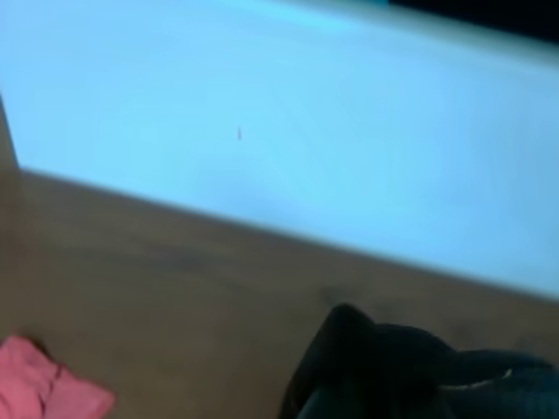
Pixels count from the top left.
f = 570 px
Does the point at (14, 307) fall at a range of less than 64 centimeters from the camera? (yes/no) no
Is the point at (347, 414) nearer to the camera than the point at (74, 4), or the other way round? point at (347, 414)
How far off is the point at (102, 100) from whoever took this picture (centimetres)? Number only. 85.1
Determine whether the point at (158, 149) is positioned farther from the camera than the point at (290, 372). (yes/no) yes
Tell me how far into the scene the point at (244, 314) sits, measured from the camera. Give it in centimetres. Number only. 80.3
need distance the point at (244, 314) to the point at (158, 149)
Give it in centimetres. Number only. 27.7
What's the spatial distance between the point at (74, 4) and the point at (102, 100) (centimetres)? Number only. 14.1
